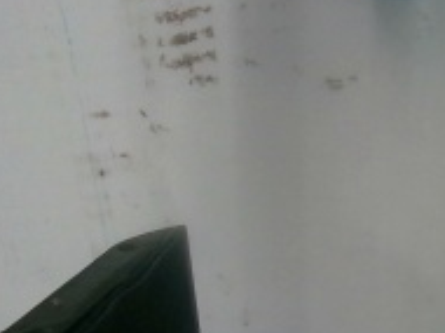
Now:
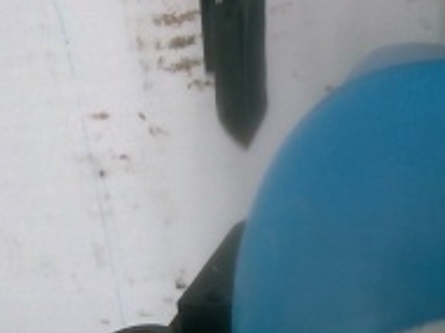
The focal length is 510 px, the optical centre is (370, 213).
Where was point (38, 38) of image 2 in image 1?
[41, 39]
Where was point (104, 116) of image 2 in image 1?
[105, 114]
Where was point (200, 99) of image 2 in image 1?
[202, 95]
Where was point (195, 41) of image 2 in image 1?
[197, 36]
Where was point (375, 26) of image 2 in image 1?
[374, 18]
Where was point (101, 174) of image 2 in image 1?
[101, 174]
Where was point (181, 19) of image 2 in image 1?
[183, 17]
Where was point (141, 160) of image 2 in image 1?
[142, 158]
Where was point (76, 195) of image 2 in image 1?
[75, 196]
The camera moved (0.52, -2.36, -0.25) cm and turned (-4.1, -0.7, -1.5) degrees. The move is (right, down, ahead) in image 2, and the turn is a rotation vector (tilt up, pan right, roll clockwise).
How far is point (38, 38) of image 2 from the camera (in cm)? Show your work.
In image 1: (41, 39)
Lens distortion: small
Corrected for the turn = (41, 39) rotated by (4.1, 0.7, 1.5) degrees = (46, -10)
Parallax in y = -10 - 38 = -48 px
Pixels from centre = -10 - 213 = -223 px
Depth = (focal length × move down - pixels from centre × move ahead) / parallax = (510 × (-2.36) - (-223) × (-0.25)) / (-48) = (-1203.6 - 55.75) / (-48) = -1259.35 / (-48) = 26.2 cm
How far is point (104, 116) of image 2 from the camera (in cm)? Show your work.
In image 1: (105, 114)
Lens distortion: small
Corrected for the turn = (105, 114) rotated by (4.1, 0.7, 1.5) degrees = (112, 69)
Parallax in y = 69 - 116 = -47 px
Pixels from centre = 69 - 213 = -144 px
Depth = (focal length × move down - pixels from centre × move ahead) / parallax = (510 × (-2.36) - (-144) × (-0.25)) / (-47) = (-1203.6 - 36) / (-47) = -1239.6 / (-47) = 26.4 cm
